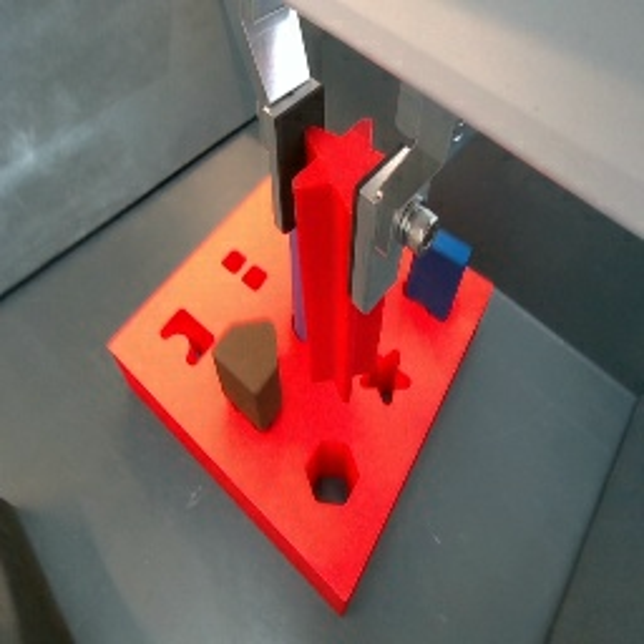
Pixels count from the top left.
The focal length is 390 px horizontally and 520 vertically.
If this image were mirrored top-to-bottom, would the dark brown block at pixel [245, 358] then be to the right or left of the short blue block at pixel [433, 277]?
left
Which side of the dark brown block at pixel [245, 358], left or right in the image, would need padding to protect it from a sideways knock against the short blue block at pixel [433, 277]?
right
